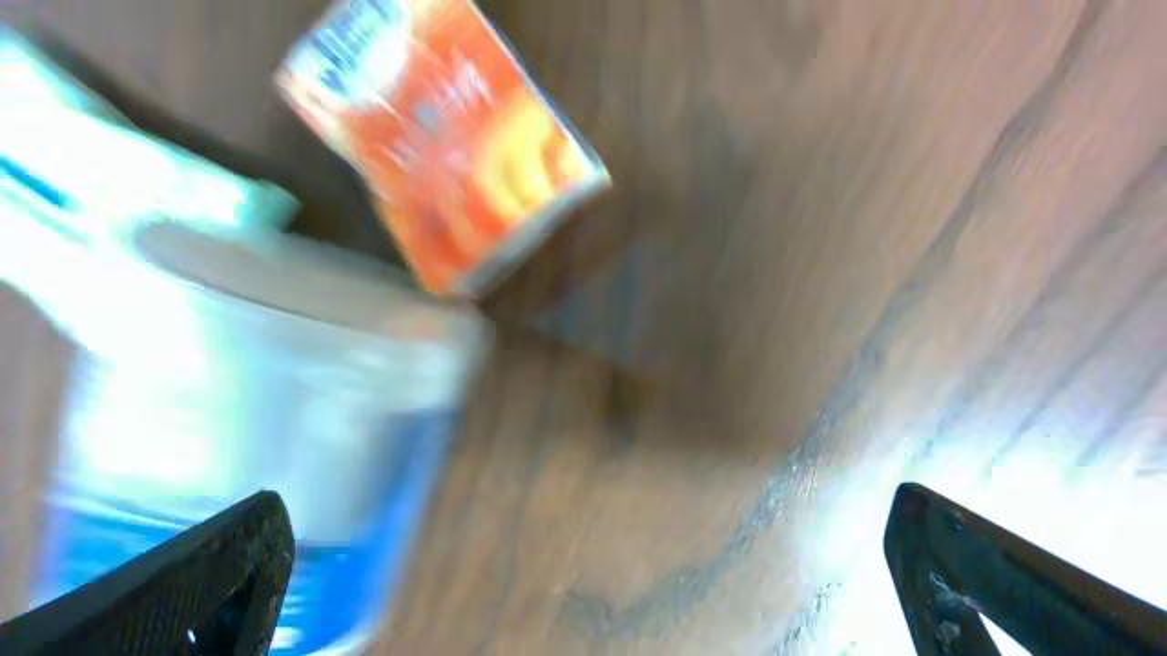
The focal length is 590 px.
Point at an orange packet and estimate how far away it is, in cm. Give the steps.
Pixel: (403, 81)
Endpoints: (366, 182), (517, 60)
Apparent size = √((517 − 366)² + (182 − 60)²) = 194 px
Real size ≈ 4.9 cm
Distance = focal length × real size ÷ apparent size = 590 × 4.9 ÷ 194 = 14.9 cm
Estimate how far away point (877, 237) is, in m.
0.142
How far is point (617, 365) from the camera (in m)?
0.160
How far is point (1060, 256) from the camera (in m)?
0.132
